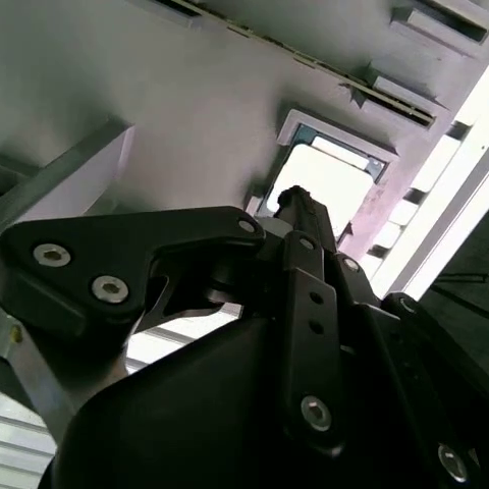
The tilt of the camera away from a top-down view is 34 degrees.
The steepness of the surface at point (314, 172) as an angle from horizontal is 3 degrees.
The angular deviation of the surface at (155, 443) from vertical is 7 degrees.
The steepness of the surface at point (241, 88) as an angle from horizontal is 0 degrees.
